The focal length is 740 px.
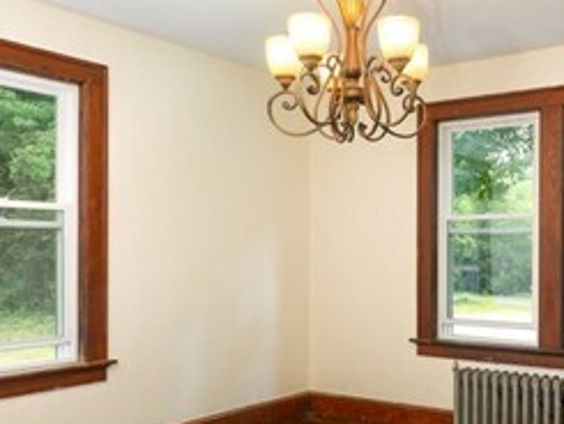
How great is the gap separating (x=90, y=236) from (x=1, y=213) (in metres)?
0.50

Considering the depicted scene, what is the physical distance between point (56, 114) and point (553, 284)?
3239 millimetres

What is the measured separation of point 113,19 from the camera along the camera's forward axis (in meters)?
4.51

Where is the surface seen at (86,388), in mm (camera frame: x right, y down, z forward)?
(-1127, 1029, 4318)

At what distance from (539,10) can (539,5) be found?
0.08 m

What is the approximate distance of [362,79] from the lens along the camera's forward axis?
2922mm

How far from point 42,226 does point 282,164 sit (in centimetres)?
207

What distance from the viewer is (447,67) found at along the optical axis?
17.6ft

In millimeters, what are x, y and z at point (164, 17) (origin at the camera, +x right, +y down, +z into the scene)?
(-656, -1091, 4449)

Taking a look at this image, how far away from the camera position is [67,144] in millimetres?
4420

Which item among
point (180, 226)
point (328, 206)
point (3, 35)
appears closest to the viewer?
point (3, 35)

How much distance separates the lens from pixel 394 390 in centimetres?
542

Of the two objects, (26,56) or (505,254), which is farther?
(505,254)

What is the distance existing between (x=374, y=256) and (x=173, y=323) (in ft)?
5.38

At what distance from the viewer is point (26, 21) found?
418 centimetres

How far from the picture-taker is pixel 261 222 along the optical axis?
556 cm

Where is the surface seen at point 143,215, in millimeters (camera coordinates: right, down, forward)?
(-849, 35, 4725)

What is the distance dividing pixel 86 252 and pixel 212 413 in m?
1.50

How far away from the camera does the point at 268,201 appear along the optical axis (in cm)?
564

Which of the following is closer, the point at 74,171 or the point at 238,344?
the point at 74,171

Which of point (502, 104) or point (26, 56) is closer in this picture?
point (26, 56)

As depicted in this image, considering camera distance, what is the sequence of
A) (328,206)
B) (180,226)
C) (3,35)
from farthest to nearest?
(328,206)
(180,226)
(3,35)

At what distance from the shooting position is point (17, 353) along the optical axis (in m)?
4.12
